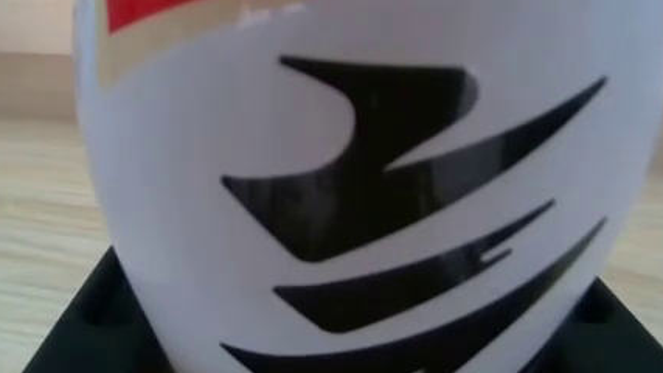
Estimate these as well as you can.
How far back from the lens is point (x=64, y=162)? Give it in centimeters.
33.3

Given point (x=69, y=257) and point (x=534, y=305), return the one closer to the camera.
point (x=534, y=305)

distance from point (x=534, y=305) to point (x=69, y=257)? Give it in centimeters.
25.7

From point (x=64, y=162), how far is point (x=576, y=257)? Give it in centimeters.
34.2

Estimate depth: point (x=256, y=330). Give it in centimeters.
6.2

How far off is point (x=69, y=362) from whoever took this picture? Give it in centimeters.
7.1

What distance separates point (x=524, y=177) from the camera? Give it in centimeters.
5.5

